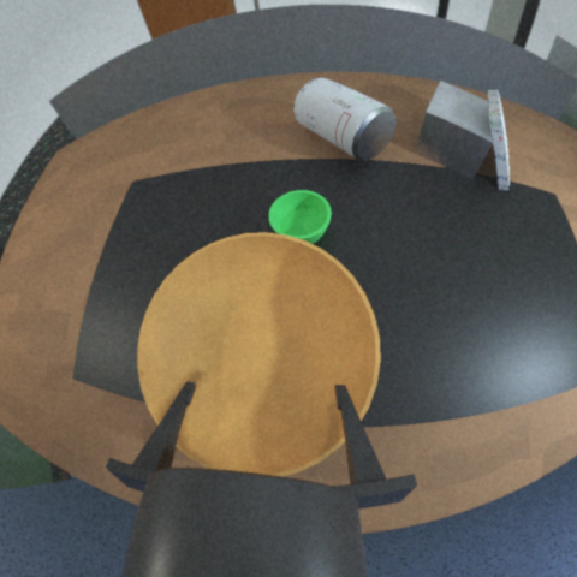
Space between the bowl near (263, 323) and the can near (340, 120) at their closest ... 134 millimetres
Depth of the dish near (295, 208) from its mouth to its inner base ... 19 millimetres
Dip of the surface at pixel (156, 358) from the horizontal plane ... 57 degrees
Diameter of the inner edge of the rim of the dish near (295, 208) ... 51 millimetres
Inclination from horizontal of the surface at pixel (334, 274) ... 65 degrees
